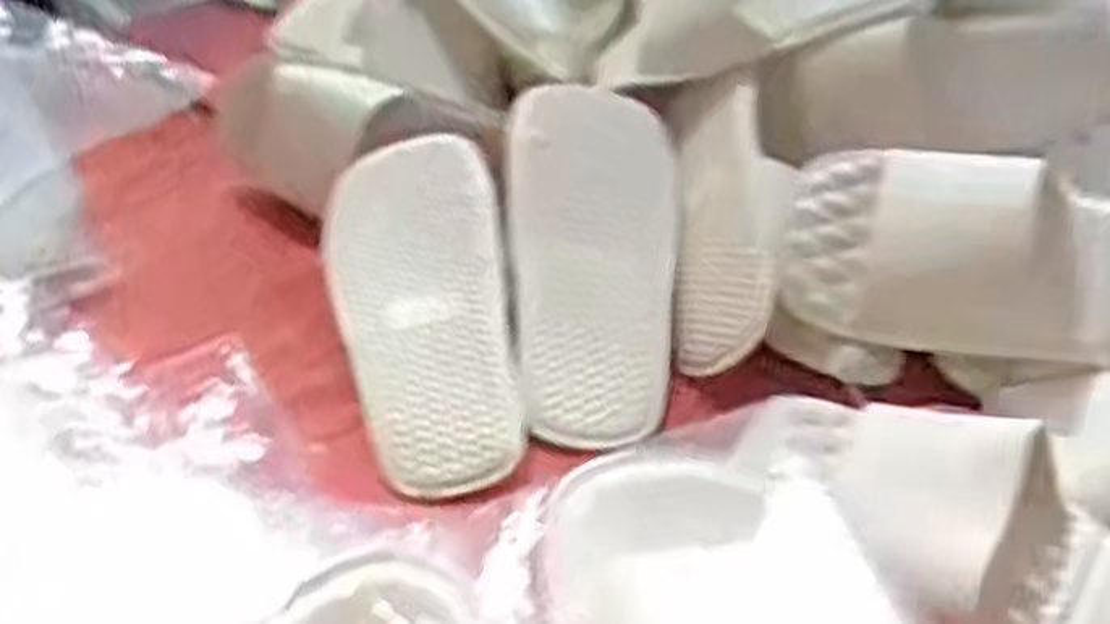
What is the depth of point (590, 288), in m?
0.667
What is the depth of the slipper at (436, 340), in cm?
64.4
